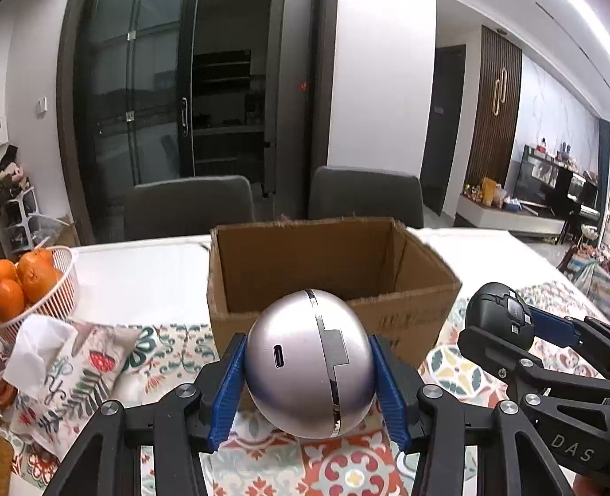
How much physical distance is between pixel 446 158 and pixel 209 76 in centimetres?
289.5

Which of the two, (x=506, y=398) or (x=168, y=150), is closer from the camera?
(x=506, y=398)

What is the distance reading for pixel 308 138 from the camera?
4.823ft

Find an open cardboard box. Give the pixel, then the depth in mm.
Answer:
[334, 271], 363 mm

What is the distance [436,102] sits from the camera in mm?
2791

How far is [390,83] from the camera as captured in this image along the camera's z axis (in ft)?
3.975

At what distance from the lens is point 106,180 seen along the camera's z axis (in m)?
1.286

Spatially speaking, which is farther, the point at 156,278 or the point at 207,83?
the point at 207,83

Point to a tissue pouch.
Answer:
(59, 369)

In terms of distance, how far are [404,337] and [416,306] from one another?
0.131ft

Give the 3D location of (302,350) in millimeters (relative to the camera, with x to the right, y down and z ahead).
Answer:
(-1, 36, 90)

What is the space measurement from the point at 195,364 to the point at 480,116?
9.778 feet

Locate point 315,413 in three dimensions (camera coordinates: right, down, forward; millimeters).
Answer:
(4, 57, 83)

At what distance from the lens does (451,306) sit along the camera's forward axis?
239 mm

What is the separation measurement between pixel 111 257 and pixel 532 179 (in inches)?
150.97

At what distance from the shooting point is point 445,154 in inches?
108.97

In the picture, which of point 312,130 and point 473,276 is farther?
point 312,130

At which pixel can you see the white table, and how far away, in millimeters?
(143, 275), 463 millimeters

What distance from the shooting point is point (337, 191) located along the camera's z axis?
32.10 inches

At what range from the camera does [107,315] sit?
35.9 cm
